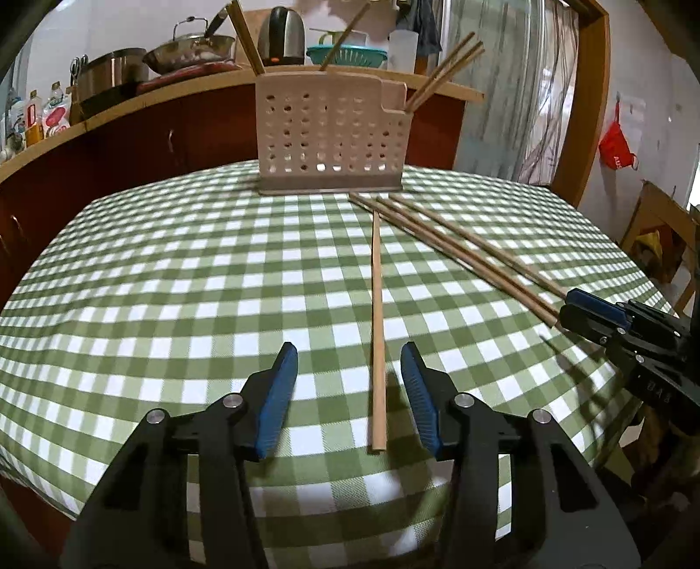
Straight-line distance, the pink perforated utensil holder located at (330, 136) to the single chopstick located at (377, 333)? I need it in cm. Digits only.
22.4
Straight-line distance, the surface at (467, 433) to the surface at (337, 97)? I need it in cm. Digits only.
29.6
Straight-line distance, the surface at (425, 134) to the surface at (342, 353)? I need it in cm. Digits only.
66.4
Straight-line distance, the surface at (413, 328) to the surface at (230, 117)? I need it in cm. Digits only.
63.9
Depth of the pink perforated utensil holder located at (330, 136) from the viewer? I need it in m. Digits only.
0.265
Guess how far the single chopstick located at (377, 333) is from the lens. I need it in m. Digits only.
0.150
